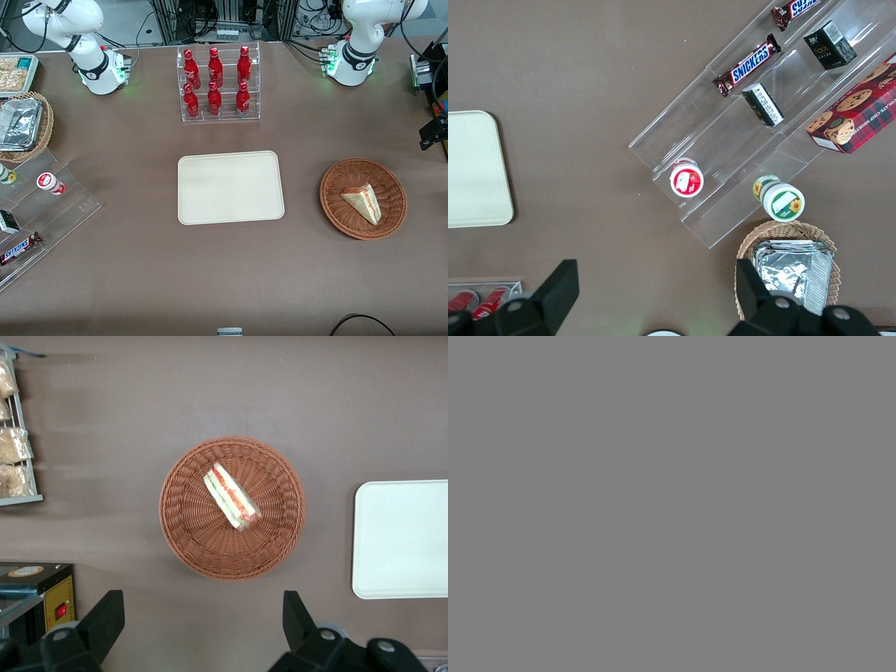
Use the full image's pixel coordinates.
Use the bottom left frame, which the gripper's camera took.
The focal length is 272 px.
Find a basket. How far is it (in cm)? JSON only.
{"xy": [183, 538], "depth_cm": 58.3}
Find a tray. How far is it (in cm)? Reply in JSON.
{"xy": [402, 538], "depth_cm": 59.9}
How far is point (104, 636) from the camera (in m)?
0.125
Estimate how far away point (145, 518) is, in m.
0.606
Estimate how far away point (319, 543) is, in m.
0.605
